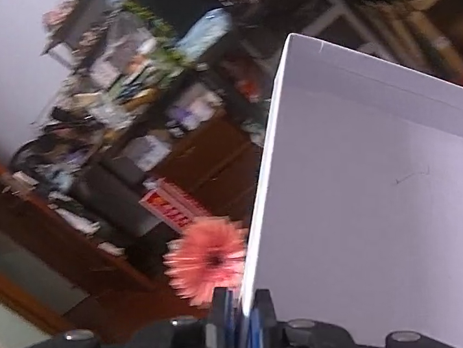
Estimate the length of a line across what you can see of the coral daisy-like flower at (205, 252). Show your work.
Physical size ~ 9.9 cm
Opposite edges: (198, 306), (210, 217)
Size in pixels = sqrt((210 - 198)**2 + (306 - 217)**2) = 90 px
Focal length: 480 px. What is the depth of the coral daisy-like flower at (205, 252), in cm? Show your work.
Depth = focal length * physical size / size in pixels = 480 * 9.9 / 90 = 52.8 cm
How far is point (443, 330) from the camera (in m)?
0.16
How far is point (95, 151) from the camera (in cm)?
232.6
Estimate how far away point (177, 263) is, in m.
0.51
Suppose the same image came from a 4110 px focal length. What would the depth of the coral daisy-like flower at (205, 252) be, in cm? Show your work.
Depth = focal length * physical size / size in pixels = 4110 * 9.9 / 90 = 452.1 cm
